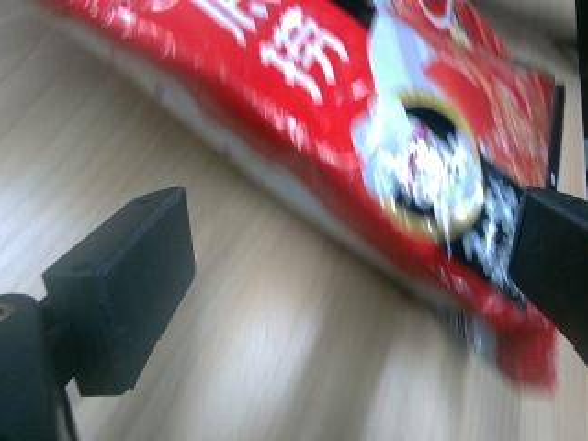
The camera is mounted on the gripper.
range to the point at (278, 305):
12 centimetres.
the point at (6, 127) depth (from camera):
12 centimetres.
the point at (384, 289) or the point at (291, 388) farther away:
The point at (384, 289).
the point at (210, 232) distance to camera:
13 centimetres.
